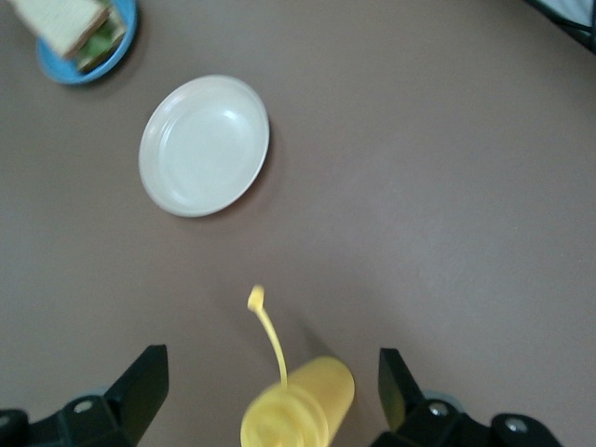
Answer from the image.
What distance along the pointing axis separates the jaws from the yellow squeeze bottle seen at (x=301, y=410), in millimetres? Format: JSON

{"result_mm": 77}

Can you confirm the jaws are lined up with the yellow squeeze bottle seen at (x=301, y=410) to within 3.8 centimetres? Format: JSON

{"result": false}

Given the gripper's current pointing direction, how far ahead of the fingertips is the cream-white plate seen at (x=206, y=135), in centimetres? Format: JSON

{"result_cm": 36.5}

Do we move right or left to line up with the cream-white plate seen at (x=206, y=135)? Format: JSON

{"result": "left"}

